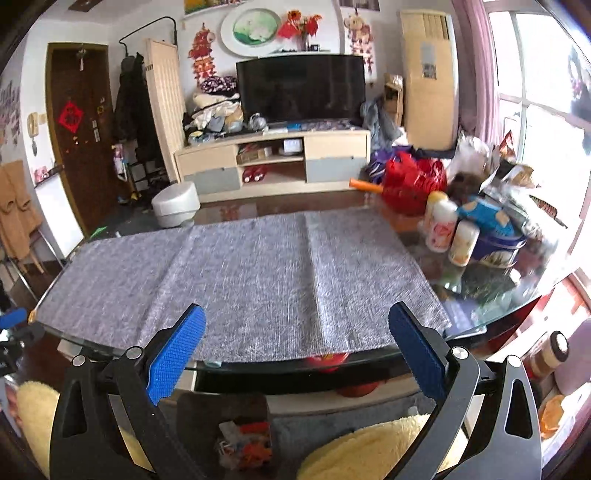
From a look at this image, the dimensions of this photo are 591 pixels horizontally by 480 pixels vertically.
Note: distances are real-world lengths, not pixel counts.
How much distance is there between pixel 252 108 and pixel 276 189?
0.764m

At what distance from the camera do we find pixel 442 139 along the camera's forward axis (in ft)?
4.629

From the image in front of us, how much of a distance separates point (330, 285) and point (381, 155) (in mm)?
1524

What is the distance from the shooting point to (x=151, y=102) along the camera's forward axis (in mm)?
1174

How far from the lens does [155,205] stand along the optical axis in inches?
49.94

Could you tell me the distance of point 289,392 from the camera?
38.0cm

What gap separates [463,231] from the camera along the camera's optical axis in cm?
35.5

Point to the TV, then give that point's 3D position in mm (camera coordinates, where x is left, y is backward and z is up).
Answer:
(301,90), at (-55, -1612, 1291)

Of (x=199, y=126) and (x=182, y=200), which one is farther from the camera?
(x=199, y=126)

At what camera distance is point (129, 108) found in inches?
55.18

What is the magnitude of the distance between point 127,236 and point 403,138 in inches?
76.20

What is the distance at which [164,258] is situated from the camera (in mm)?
486

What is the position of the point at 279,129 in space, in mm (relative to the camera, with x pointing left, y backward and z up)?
(118, -1599, 875)

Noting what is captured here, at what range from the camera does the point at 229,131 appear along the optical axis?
1.671 metres

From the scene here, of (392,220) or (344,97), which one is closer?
(392,220)

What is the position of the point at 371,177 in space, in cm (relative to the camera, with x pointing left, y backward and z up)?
(-56.4, -156.9, 48.7)

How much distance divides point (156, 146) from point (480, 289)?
236.3cm
